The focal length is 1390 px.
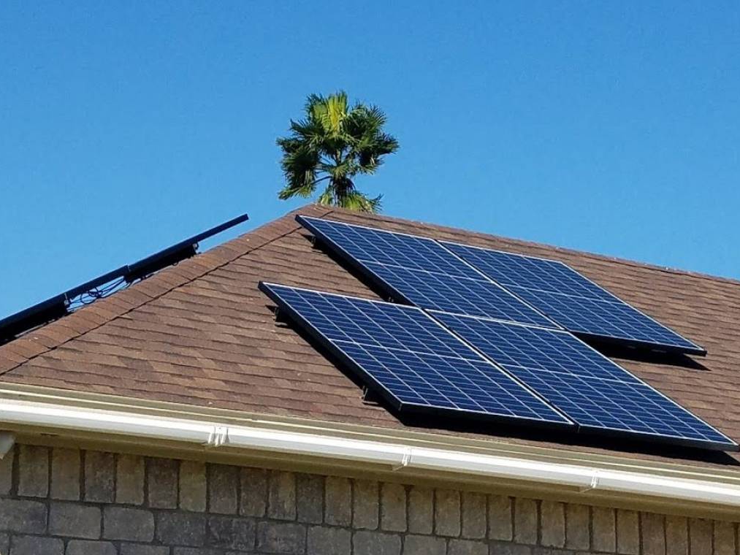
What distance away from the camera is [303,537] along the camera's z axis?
9.62 meters

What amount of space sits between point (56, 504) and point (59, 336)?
1442mm

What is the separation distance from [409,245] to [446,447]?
15.5 feet

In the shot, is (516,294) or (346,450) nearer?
(346,450)

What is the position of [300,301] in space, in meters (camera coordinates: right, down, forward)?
(-0.58, 0.20, 11.56)

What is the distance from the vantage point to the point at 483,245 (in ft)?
51.4

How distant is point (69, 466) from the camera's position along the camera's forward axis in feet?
29.1

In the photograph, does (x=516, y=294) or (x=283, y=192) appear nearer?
(x=516, y=294)

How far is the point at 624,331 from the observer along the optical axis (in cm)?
1346

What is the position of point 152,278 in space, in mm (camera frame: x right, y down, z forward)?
(-1804, 9, 11509)

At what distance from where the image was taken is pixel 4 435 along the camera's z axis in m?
8.53

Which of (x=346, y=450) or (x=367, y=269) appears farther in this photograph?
(x=367, y=269)

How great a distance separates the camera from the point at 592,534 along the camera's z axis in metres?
10.8

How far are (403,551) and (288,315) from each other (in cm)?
238

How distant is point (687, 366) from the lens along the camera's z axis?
13.8 meters

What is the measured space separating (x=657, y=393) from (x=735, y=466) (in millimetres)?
1010

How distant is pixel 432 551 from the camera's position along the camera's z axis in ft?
33.1

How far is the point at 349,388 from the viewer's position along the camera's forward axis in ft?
34.8

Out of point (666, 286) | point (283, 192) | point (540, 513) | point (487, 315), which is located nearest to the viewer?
point (540, 513)

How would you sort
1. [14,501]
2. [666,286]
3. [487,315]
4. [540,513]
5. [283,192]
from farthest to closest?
[283,192] > [666,286] > [487,315] > [540,513] > [14,501]

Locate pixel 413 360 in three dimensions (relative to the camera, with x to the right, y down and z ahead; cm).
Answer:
(34, 66, 1096)

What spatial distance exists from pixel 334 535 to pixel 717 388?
5.23 metres

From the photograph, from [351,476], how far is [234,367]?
1.24m
